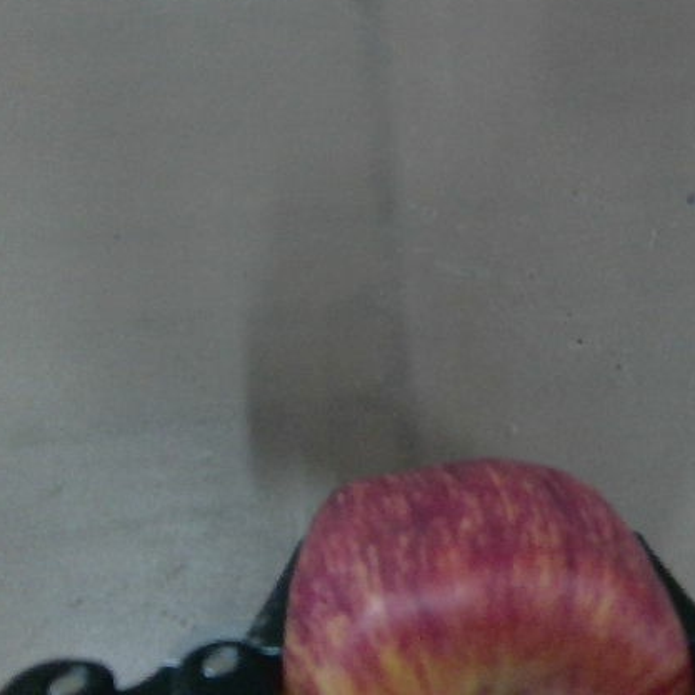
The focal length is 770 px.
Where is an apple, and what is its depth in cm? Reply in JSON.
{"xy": [485, 577], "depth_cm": 9.6}
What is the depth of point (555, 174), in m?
0.153
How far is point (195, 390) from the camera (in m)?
0.152
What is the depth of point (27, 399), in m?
0.151
